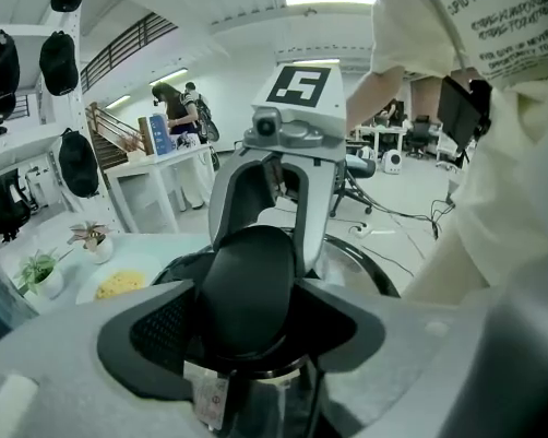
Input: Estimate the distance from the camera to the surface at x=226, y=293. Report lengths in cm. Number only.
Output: 8.4
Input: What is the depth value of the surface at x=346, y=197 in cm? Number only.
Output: 192.6
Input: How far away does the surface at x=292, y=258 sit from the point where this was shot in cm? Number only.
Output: 10.6
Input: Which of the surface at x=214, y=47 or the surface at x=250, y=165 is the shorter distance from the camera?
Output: surface at x=250, y=165
